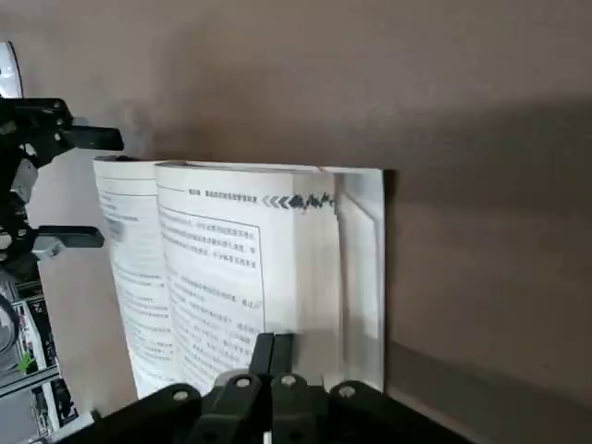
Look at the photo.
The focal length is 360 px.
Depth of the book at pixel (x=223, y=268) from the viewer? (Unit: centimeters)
18.2 centimetres.
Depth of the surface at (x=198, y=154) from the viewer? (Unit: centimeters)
23.9 centimetres.
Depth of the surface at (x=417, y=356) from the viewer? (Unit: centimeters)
14.2 centimetres.
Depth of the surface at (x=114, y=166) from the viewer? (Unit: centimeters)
26.7 centimetres.
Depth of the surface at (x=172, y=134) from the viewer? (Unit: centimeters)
26.3 centimetres.
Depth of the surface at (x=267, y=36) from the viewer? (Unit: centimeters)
17.1 centimetres.
